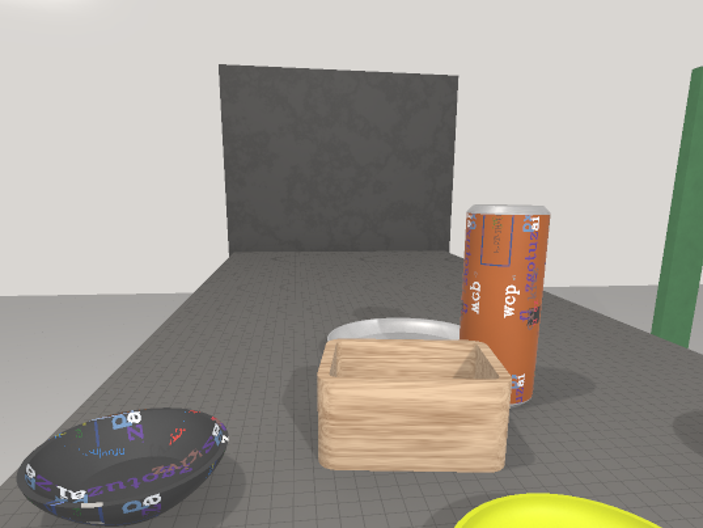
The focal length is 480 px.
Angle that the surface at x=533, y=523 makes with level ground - 34°
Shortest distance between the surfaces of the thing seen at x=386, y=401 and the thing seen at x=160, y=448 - 4.6 cm
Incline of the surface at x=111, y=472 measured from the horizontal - 2°
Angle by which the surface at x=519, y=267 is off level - 90°
